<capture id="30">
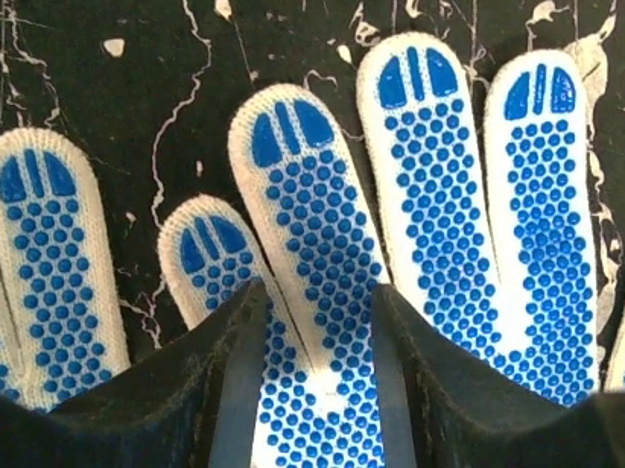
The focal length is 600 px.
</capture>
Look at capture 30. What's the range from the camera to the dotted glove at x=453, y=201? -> 15.4 centimetres
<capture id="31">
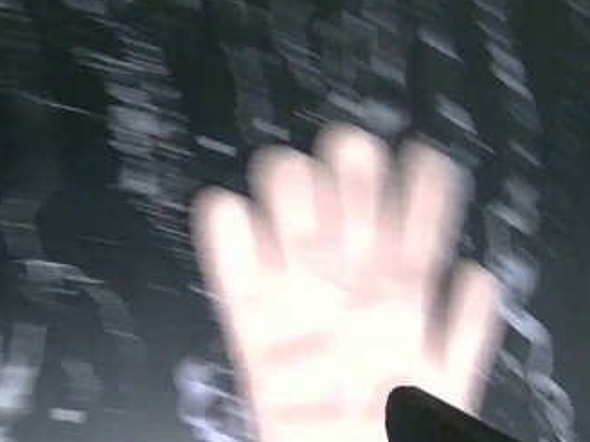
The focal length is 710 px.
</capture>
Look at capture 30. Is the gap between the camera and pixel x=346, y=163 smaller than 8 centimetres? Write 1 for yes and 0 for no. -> 0
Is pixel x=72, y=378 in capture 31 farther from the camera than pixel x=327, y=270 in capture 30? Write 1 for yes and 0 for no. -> 1
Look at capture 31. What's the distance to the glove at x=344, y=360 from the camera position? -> 31.8 centimetres
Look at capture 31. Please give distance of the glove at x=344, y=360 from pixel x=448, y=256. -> 7.7 centimetres
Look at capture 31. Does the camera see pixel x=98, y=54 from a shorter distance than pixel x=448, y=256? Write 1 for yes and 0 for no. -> 1
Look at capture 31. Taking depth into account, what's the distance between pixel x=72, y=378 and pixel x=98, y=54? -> 12.8 centimetres
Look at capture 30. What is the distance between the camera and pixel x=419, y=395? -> 8.3 centimetres
